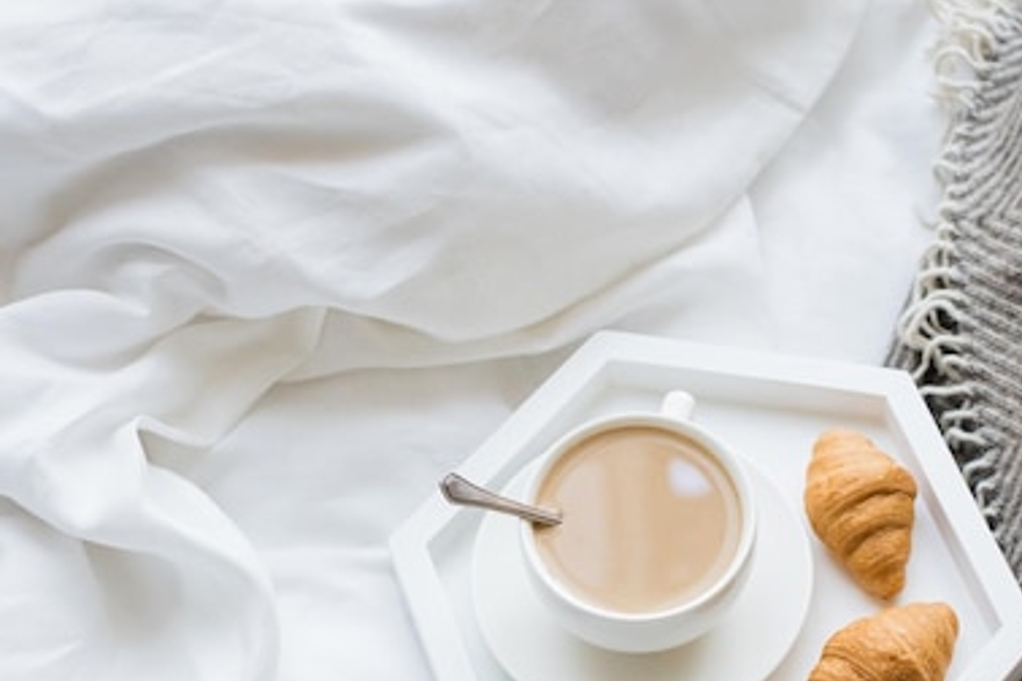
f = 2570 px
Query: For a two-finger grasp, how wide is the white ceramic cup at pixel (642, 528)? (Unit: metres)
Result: Somewhere near 0.104 m.
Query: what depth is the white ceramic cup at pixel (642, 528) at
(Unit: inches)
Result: About 45.3 in.
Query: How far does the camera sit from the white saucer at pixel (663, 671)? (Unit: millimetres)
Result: 1156 mm from the camera.
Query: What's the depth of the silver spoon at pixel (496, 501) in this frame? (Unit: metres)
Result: Maybe 1.155 m.
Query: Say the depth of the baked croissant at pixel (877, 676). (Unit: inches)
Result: That's 44.2 in.
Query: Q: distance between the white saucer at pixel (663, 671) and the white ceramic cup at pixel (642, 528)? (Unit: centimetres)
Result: Approximately 6.5 cm.
